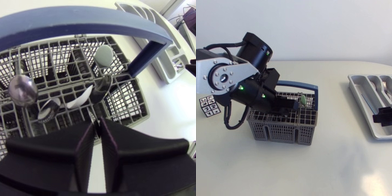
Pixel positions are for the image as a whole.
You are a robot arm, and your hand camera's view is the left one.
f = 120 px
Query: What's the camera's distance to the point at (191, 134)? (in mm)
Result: 367 mm.
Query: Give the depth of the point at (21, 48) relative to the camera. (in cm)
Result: 13.1 cm.
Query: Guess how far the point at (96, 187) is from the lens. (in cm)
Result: 21.7 cm.
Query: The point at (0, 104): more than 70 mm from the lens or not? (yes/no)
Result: Yes.
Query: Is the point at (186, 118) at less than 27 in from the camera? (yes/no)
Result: Yes.
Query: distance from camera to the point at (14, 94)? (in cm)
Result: 9.4 cm.
